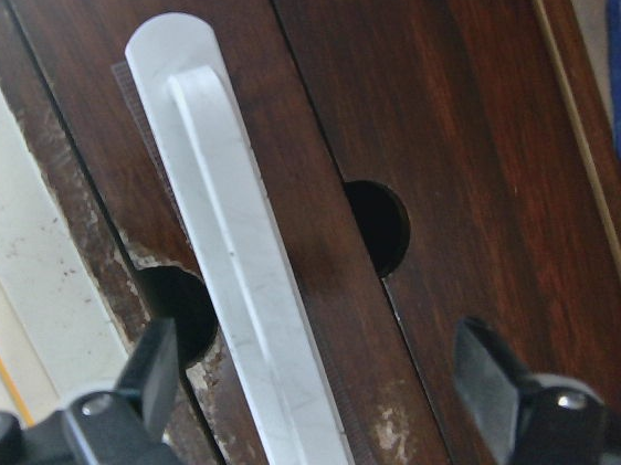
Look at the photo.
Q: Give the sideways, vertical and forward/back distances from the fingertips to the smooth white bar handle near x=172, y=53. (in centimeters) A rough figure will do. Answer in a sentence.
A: Go 4 cm left, 8 cm up and 2 cm forward.
